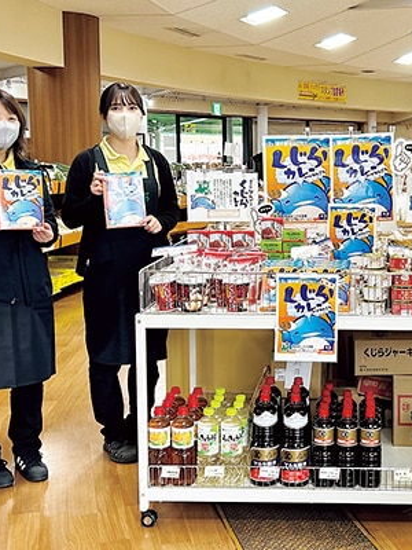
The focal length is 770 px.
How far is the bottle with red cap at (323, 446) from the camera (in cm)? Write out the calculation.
Edges: (323, 396), (323, 486)
Physical size ≈ 30.5 cm
Size in the image = 486 - 396 = 90 px
Depth = focal length · physical size / size in the image = 770 · 30.5 / 90 = 260.9 cm
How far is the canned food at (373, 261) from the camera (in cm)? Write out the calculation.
Edges: (360, 256), (386, 256)
Physical size ≈ 8.7 cm
Size in the image = 386 - 360 = 26 px
Depth = focal length · physical size / size in the image = 770 · 8.7 / 26 = 257.7 cm
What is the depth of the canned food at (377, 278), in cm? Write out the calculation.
Edges: (360, 277), (390, 278)
Physical size ≈ 9.9 cm
Size in the image = √((390 - 360)² + (278 - 277)²) = 30 px
Depth = focal length · physical size / size in the image = 770 · 9.9 / 30 = 254.1 cm
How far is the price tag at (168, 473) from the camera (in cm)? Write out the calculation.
Edges: (160, 472), (180, 472)
Physical size ≈ 6.9 cm
Size in the image = 180 - 160 = 20 px
Depth = focal length · physical size / size in the image = 770 · 6.9 / 20 = 265.6 cm
